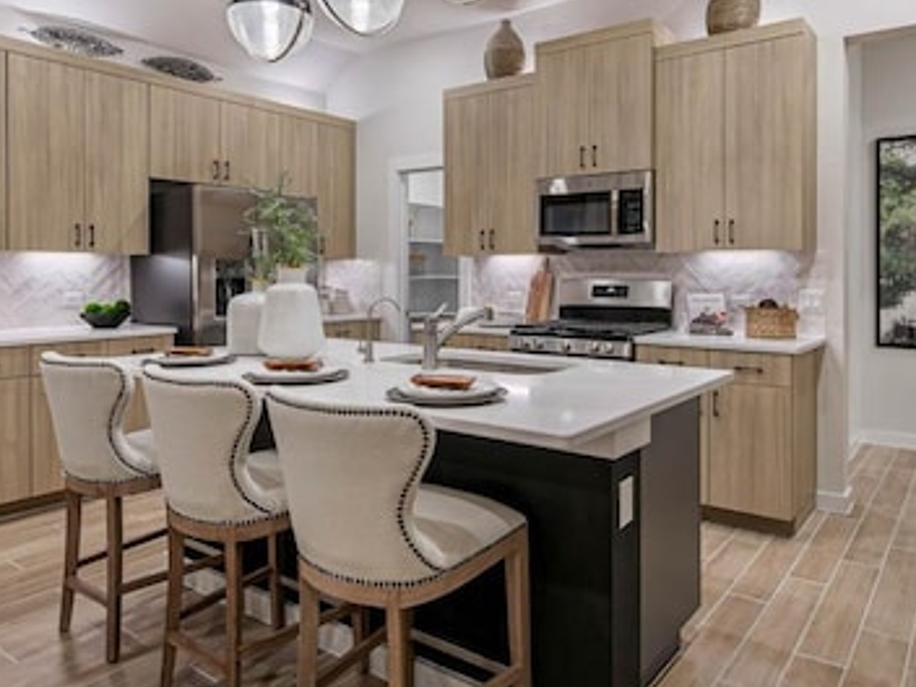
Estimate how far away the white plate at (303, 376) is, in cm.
228.9
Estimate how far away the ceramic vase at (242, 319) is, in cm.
291.4
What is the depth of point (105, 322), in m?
4.398
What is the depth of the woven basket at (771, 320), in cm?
402.3
